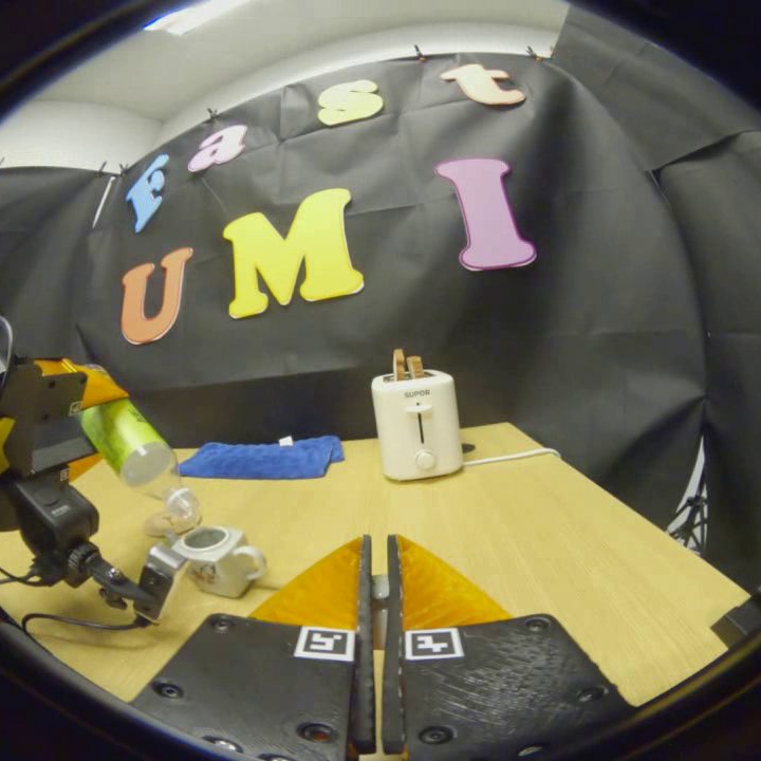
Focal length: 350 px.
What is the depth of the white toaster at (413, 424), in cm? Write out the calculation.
True size ≈ 11.9 cm
Opposite edges: (377, 429), (458, 418)
Apparent size = √((458 - 377)² + (429 - 418)²) = 82 px
Distance = focal length · true size / apparent size = 350 · 11.9 / 82 = 50.8 cm
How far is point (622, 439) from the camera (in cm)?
60.6
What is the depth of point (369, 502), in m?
0.458
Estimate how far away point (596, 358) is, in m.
0.605
